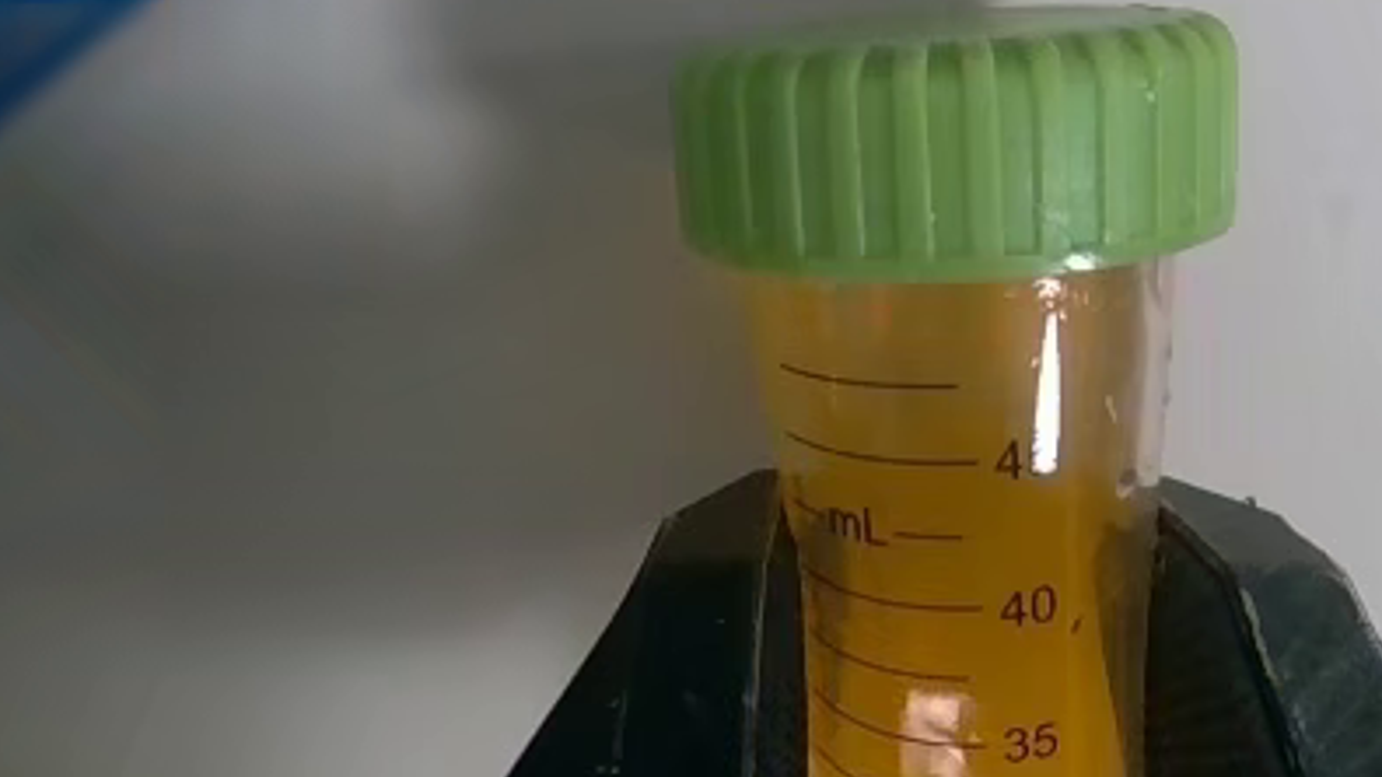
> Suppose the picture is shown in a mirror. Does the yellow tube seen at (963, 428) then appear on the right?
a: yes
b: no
b
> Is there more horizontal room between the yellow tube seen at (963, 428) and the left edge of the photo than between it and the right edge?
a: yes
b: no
a
